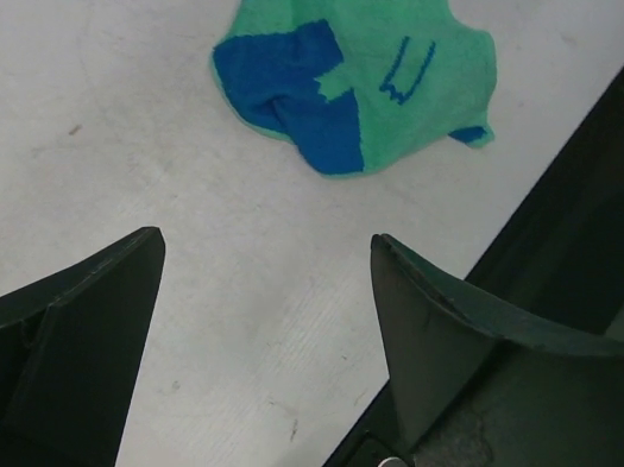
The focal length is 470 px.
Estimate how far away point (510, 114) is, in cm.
44.4
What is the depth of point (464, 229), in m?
0.427
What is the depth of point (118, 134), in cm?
40.2
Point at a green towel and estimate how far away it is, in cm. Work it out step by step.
Position in the image: (345, 58)
Opposite edges: (219, 44), (495, 56)
Apparent span = √((495 − 219)² + (56 − 44)²) = 276 px
Real span ≈ 24.0 cm
Distance from the camera = focal length × real span / apparent span = 470 × 24.0 / 276 = 40.9 cm
